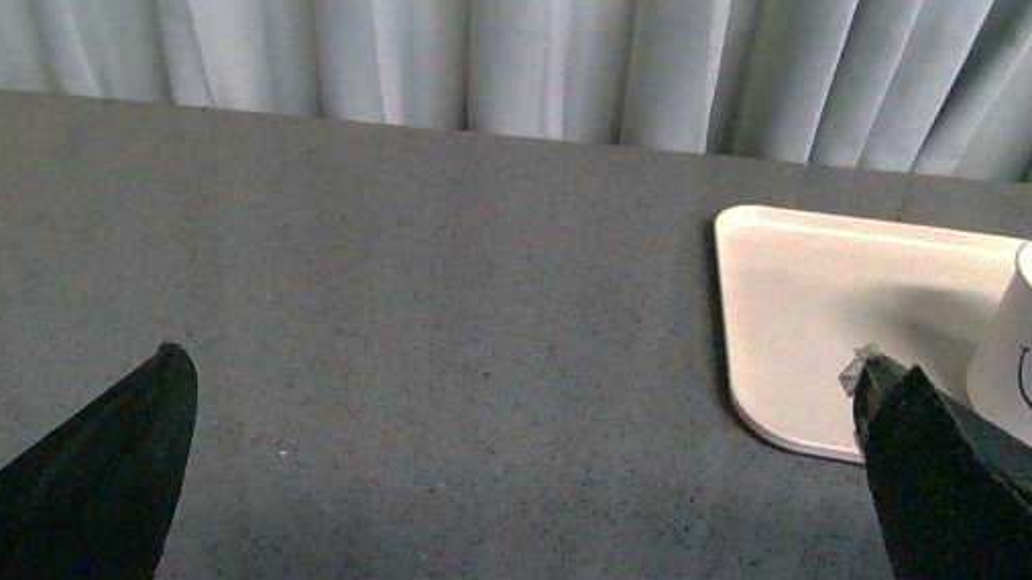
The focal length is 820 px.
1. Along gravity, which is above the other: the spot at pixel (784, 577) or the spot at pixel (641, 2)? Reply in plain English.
The spot at pixel (641, 2) is higher.
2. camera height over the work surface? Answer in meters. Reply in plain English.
It's 0.299 m up.
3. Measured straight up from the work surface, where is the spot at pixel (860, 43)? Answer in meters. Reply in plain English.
It's 0.113 m up.
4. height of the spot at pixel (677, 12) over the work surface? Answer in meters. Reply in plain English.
It's 0.123 m up.
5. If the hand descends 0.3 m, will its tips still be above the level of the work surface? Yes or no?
No.
